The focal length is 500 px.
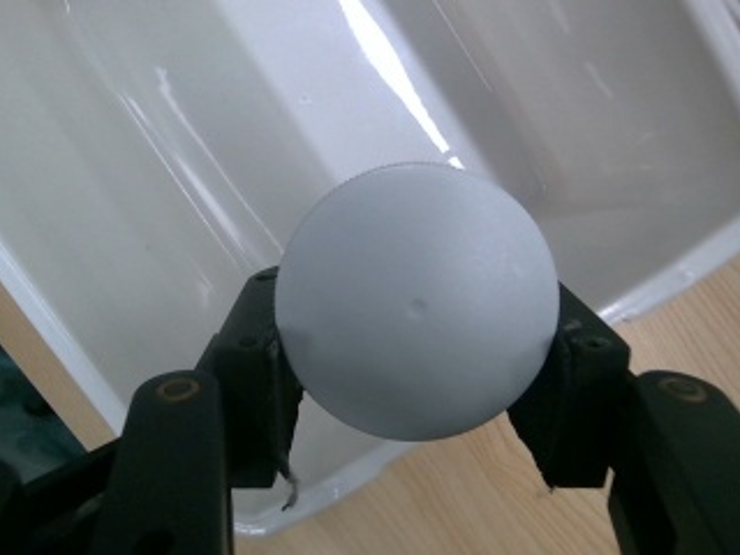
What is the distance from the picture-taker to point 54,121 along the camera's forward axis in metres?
0.241

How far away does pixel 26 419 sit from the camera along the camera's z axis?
390 millimetres

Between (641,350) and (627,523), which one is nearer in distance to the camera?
(627,523)

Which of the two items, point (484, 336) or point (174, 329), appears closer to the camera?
point (484, 336)

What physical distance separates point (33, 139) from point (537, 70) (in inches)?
9.38

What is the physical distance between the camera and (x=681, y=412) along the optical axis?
2.58 inches

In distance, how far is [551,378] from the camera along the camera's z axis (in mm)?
78

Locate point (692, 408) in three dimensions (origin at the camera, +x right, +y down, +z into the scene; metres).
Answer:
(0.042, 0.017, 0.066)

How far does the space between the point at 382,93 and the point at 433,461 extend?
189mm

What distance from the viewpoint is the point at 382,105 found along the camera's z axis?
9.41 inches

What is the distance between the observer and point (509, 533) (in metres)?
0.273

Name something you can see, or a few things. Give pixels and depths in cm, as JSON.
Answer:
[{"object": "empty bin", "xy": [100, 139], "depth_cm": 24.3}, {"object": "pale grey ball", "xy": [412, 301], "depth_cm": 7.5}]

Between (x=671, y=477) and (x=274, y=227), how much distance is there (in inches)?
8.40

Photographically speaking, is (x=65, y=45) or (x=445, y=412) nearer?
(x=445, y=412)

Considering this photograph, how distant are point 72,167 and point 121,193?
26mm

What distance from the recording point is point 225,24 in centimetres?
23.4

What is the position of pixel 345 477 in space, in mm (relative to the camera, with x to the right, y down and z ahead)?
(-7, 55, 137)

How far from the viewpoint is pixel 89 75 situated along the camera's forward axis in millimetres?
239
